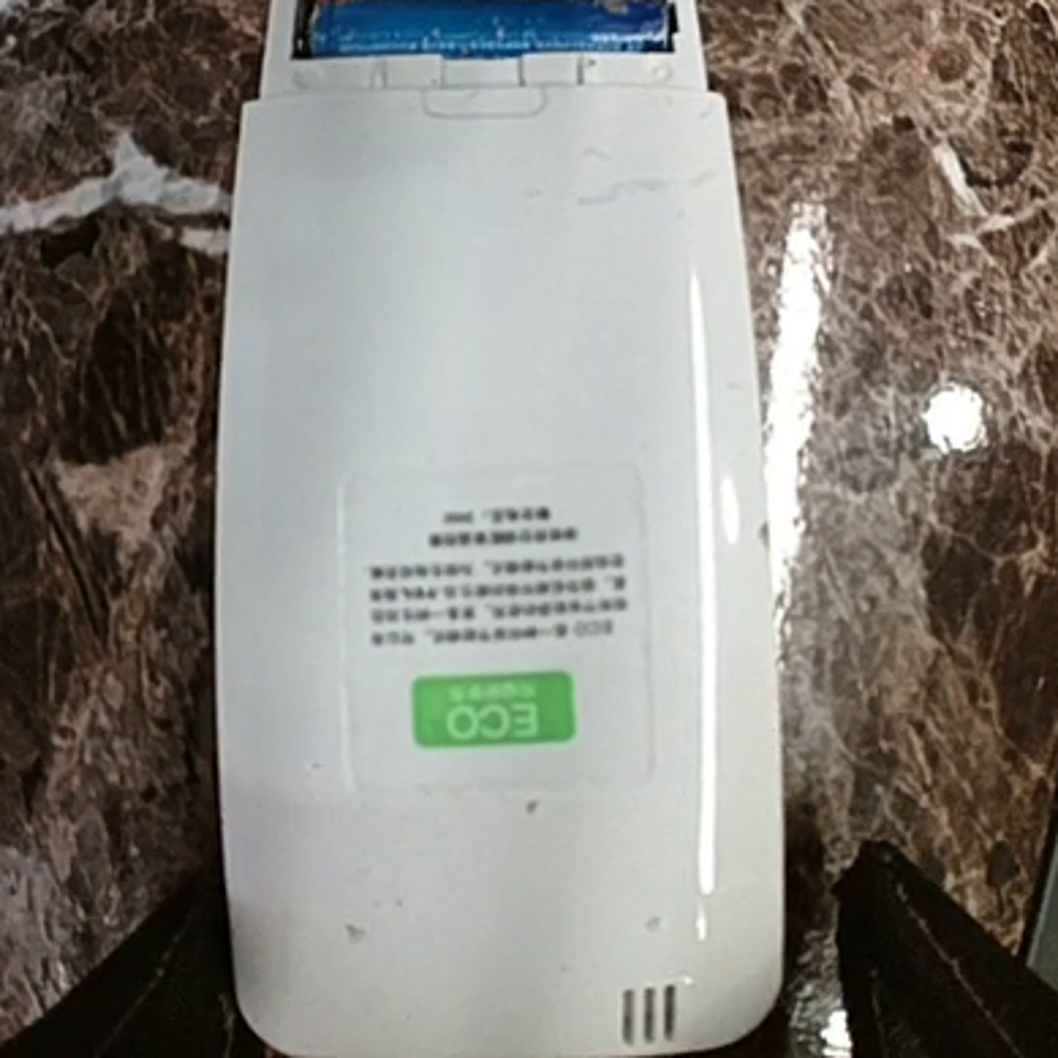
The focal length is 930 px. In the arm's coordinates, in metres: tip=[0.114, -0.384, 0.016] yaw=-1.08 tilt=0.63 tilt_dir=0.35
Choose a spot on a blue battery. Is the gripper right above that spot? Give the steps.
Blue battery: at (365, 25)
Spot straight below the gripper: (554, 902)
Offset right in the image ≈ -0.021 m
Offset up in the image ≈ 0.099 m
Image right, in the arm's axes = (cos(yaw), sin(yaw)) = (cos(-1.08), sin(-1.08)) = (0.471, -0.882)
Image up, in the arm's axes = (-sin(yaw), cos(yaw)) = (0.882, 0.471)
Move = offset right × image right + offset up × image up = -0.021 × (0.471, -0.882) + 0.099 × (0.882, 0.471) = (0.077, 0.065) m
Target = tip + move = (0.114, -0.384) + (0.077, 0.065) = (0.191, -0.319) m
Length of the move = √(0.077² + 0.065²) = 0.101 m
Lined up (within 0.02 m)? 0.101 ≥ 0.02, so no
